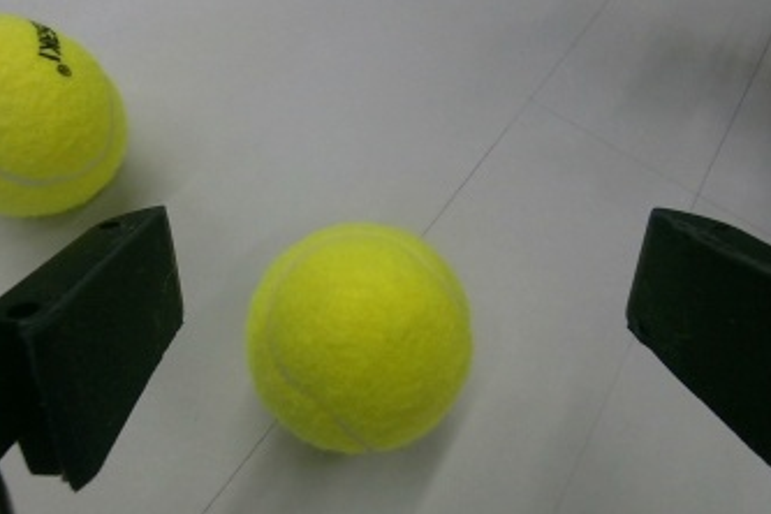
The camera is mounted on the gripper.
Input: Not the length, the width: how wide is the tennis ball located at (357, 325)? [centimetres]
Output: Approx. 6.0 cm
